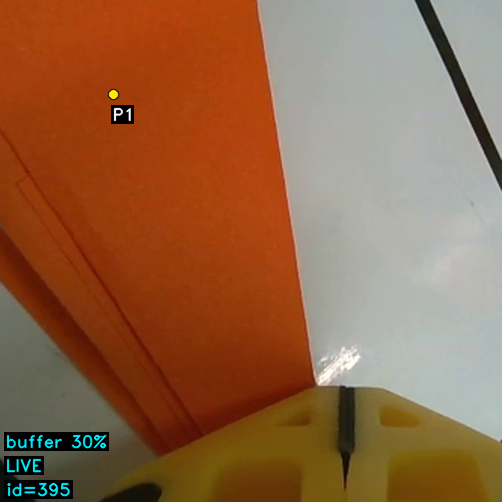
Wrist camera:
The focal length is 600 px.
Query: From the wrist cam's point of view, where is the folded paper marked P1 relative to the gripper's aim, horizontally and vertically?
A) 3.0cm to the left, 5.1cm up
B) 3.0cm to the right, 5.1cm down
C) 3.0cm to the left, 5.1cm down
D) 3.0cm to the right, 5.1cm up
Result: A) 3.0cm to the left, 5.1cm up
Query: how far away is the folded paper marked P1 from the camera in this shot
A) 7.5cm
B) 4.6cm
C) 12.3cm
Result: A) 7.5cm
